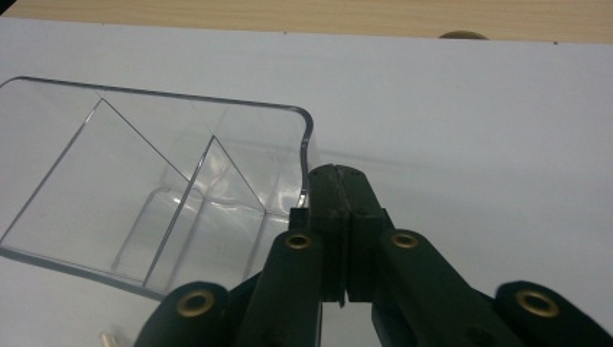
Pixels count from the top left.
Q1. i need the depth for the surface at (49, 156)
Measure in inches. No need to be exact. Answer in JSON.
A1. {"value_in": 10}

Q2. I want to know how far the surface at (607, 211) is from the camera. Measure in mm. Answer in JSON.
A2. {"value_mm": 162}

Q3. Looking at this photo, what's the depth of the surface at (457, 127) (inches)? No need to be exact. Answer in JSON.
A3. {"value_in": 8}

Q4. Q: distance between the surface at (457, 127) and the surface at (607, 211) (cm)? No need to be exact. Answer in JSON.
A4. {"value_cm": 9}

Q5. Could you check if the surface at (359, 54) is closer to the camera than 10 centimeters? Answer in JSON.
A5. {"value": false}

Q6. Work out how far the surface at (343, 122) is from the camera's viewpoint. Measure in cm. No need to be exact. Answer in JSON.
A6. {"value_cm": 22}

